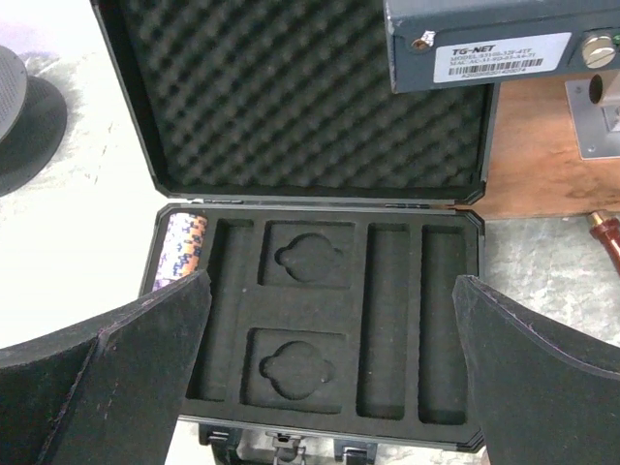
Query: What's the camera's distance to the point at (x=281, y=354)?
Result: 15.7 in
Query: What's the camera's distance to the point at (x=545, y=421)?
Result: 3.0 in
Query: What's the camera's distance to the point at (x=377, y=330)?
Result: 15.3 in
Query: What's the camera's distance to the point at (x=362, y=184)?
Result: 16.4 in
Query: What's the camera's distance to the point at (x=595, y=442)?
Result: 2.4 in
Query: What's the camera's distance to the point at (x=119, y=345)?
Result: 3.8 in
